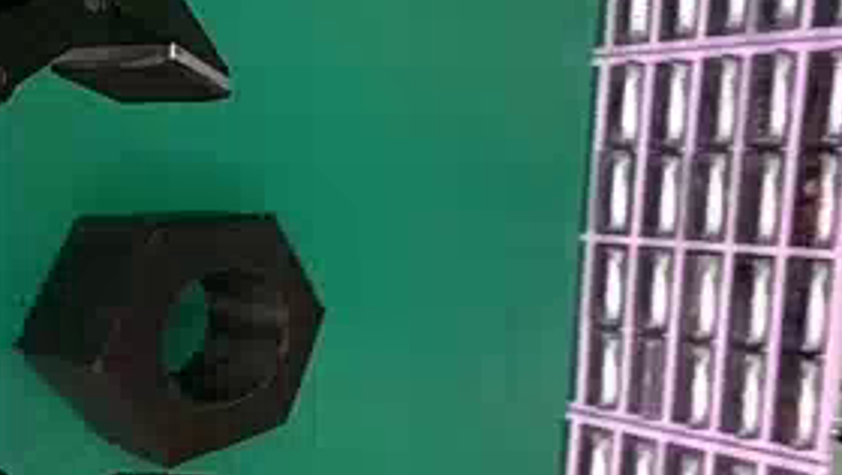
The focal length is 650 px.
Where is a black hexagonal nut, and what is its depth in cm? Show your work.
Location: (106, 296)
Endpoints: (171, 217), (171, 461)
Span in pixels = 461 − 217 = 244 px
Physical span ≈ 8.3 cm
Distance = focal length × physical span / span in pixels = 650 × 8.3 / 244 = 22.1 cm
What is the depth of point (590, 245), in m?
0.604
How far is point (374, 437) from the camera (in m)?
0.384
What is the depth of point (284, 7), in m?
0.303
